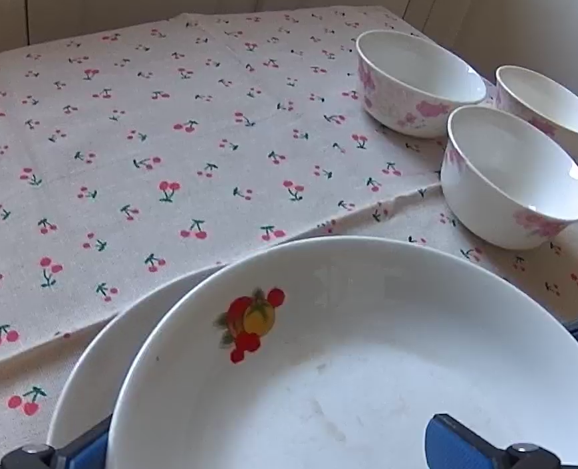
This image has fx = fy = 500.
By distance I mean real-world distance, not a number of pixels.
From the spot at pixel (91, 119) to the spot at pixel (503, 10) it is 800 millimetres.
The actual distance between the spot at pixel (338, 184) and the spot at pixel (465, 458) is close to 222 millimetres.
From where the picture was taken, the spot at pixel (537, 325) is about 175 millimetres away.
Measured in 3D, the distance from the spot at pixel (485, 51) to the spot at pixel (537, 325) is 847 millimetres.
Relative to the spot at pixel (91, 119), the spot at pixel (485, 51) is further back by 555 millimetres.
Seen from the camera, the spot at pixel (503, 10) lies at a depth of 802 millimetres.
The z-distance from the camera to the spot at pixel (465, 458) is 115 millimetres.
